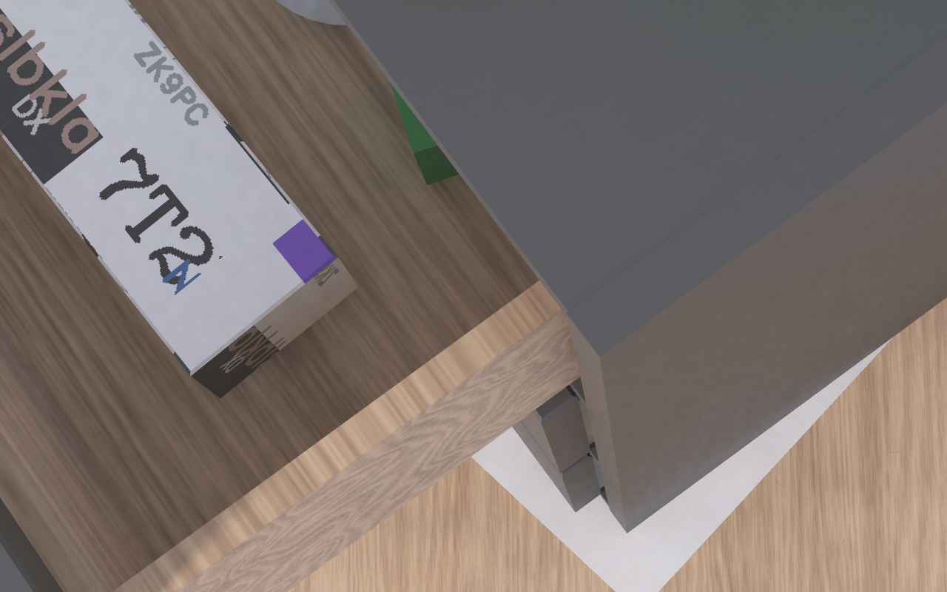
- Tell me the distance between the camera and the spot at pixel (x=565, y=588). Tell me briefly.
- Somewhere near 32.9 in.
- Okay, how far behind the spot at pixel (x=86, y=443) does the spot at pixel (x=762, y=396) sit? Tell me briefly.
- The spot at pixel (x=762, y=396) is farther by 5.5 in.
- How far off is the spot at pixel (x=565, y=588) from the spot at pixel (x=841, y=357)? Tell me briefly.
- ~5.7 in
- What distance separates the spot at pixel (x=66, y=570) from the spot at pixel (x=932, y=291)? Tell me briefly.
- roughly 15.9 in
